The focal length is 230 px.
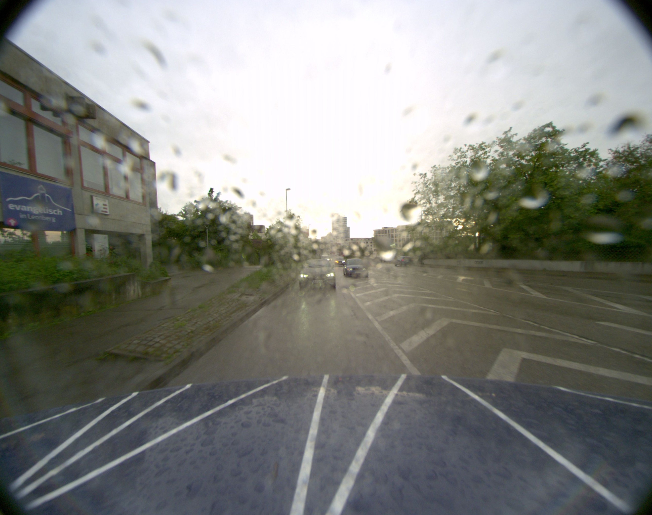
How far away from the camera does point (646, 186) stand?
12.2 m

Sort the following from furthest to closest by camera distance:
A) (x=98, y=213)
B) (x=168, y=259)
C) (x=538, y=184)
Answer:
(x=168, y=259) > (x=538, y=184) > (x=98, y=213)

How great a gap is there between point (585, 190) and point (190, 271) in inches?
1210

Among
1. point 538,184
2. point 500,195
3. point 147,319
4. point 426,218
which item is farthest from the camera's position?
point 426,218

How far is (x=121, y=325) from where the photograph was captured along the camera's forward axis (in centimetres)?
532

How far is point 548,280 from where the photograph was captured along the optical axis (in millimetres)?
12929

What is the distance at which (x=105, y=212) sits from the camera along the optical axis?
930 centimetres

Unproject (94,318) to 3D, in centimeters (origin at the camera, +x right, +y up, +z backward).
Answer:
(-587, -147, -577)

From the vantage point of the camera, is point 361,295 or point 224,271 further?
point 224,271

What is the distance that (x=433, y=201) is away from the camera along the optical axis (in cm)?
3511

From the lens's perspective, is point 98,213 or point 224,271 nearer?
point 98,213

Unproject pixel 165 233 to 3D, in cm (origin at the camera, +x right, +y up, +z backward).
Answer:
(-2015, 323, -2847)

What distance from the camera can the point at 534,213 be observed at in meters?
17.5

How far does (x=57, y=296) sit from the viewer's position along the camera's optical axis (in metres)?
5.02

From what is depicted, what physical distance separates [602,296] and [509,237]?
16850 millimetres

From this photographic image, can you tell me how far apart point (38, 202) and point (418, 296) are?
1297 cm

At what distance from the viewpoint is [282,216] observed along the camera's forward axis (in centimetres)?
6539

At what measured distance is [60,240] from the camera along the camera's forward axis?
7795 mm

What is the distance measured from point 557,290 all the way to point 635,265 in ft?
24.1

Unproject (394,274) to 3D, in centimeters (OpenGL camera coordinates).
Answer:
(569, -124, -1947)

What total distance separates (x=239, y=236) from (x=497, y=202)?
26.1 metres

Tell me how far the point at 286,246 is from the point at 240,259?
39.9 feet

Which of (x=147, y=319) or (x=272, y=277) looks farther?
(x=272, y=277)
